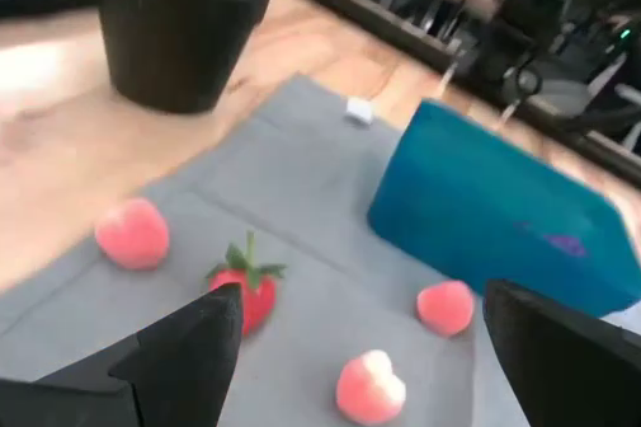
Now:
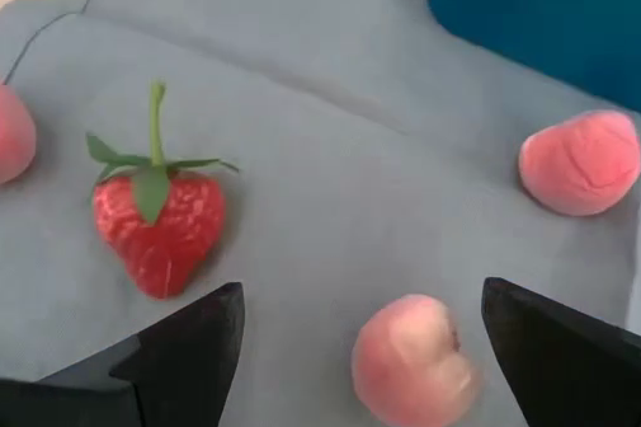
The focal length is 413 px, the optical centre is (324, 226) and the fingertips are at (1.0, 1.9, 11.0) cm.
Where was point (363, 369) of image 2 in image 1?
[345, 385]
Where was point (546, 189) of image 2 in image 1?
[429, 318]
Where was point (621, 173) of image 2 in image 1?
[462, 310]
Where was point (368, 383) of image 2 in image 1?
[347, 393]
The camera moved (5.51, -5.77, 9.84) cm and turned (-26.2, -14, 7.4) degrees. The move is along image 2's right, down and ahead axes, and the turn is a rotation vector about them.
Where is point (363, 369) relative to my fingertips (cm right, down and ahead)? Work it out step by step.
Match in image 1: (345, 385)
Lens distortion: small
With the camera's turn undone = (345, 385) rotated by (26.2, 14, -7.4) degrees = (454, 180)
Disparity in y = 180 − 369 = -189 px
Pixels from centre = 180 − 226 = -46 px
Depth = (focal length × move down − pixels from centre × move ahead) / disparity = (413 × (-5.77) − (-46) × 9.84) / (-189) = (-2383.01 − (-452.64)) / (-189) = -1930.37 / (-189) = 10.2 cm
Right of the camera = (x − centre x) × depth / focal length = (363 − 324) × 10.2 / 413 = 1.0 cm
Down from the camera = (y − centre y) × depth / focal length = (369 − 226) × 10.2 / 413 = 3.5 cm
From the fingertips = (right, down, depth) − fingertips = (1.0, 3.5, 10.2) − (1.0, 1.9, 11.0) = (0.0, 1.6, -0.8) cm
Would the fingertips close on that exact spot? maybe
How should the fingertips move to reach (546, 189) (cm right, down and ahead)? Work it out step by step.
Match in image 1: (429, 318)
Lens distortion: small
With the camera's turn undone = (429, 318) rotated by (26.2, 14, -7.4) degrees = (549, 101)
Disparity in y = 101 − 189 = -88 px
Pixels from centre = 101 − 226 = -125 px
Depth = (focal length × move down − pixels from centre × move ahead) / disparity = (413 × (-5.77) − (-125) × 9.84) / (-88) = (-2383.01 − (-1230)) / (-88) = -1153.01 / (-88) = 13.1 cm
Right of the camera = (x − centre x) × depth / focal length = (546 − 324) × 13.1 / 413 = 7.0 cm
Down from the camera = (y − centre y) × depth / focal length = (189 − 226) × 13.1 / 413 = -1.2 cm
From the fingertips = (right, down, depth) − fingertips = (7.0, -1.2, 13.1) − (1.0, 1.9, 11.0) = (6.0, -3.1, 2.1) cm
Would the fingertips close on that exact spot? no
